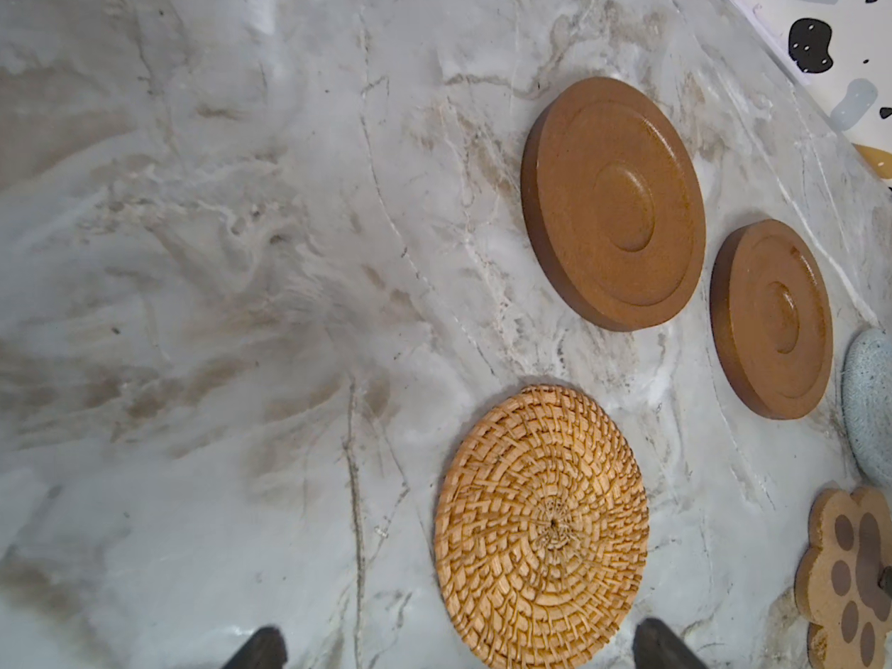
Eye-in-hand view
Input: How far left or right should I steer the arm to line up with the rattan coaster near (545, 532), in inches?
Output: right 1.4 in
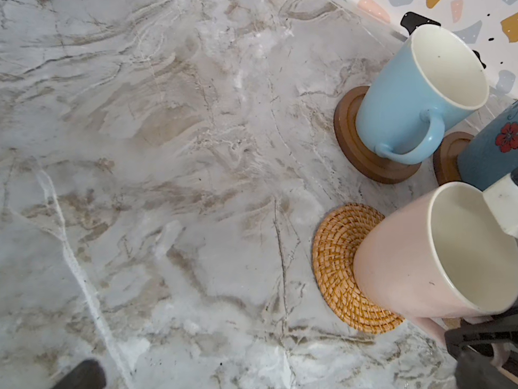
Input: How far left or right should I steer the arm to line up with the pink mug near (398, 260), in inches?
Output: right 3.2 in
